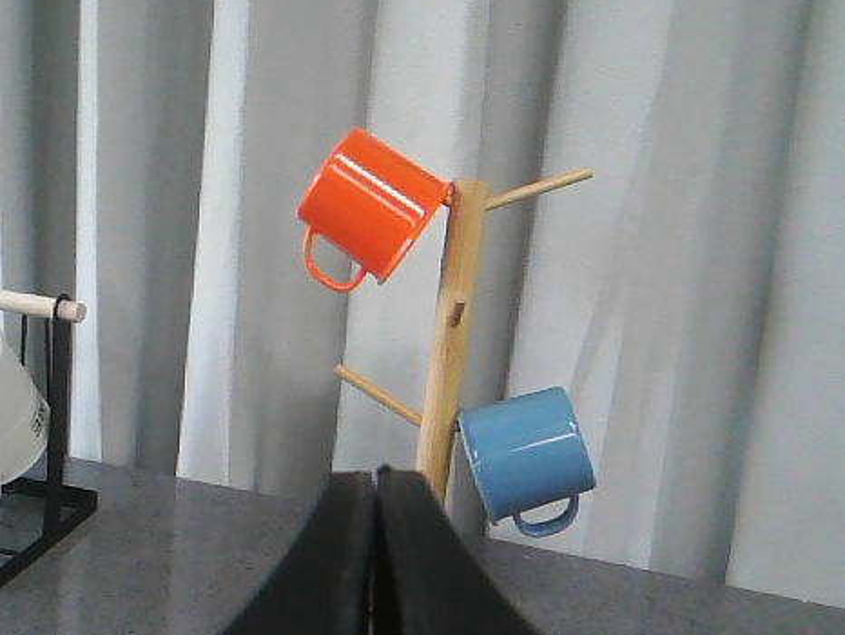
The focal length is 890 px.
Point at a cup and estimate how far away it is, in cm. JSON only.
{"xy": [528, 458], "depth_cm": 52.9}
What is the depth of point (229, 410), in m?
0.745
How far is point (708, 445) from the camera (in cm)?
68.1
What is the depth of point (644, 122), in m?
0.623
